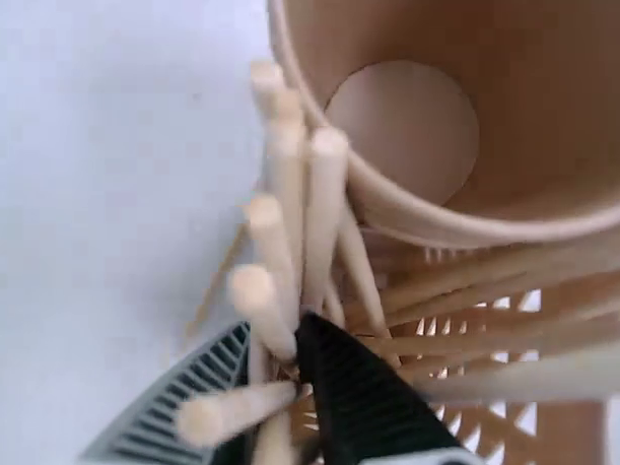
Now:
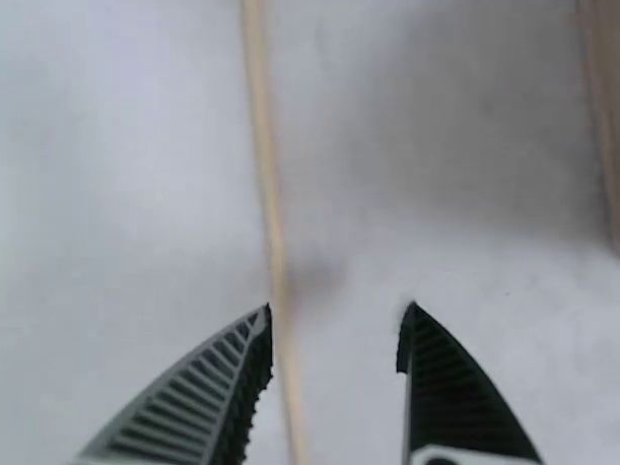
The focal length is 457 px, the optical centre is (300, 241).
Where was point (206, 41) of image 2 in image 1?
[121, 186]
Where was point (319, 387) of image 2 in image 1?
hidden
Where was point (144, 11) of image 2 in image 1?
[87, 158]
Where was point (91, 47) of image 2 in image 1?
[45, 168]
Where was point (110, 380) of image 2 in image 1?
out of view
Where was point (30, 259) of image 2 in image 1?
out of view
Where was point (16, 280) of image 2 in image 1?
out of view
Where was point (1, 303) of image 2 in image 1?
out of view
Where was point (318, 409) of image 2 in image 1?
hidden
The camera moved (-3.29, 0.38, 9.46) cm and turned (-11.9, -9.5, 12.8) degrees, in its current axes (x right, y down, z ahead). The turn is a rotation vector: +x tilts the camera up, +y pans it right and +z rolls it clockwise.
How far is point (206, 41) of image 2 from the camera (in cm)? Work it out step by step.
In image 1: (121, 186)
Lens distortion: small
With the camera's turn undone = (121, 186) rotated by (11.9, 9.5, -12.8) degrees = (180, 125)
Shift in y = 125 - 41 = 84 px
Pixels from centre = 125 - 241 = -116 px
Depth = (focal length · move down - pixels from centre · move ahead) / shift = (457 · 0.38 - (-116) · 9.46) / 84 = (173.66 - (-1097.36)) / 84 = 1271.02 / 84 = 15.1 cm
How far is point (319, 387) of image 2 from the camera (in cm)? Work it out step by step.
In image 1: hidden, so can't triangulate
Depth ≈ 16.9 cm
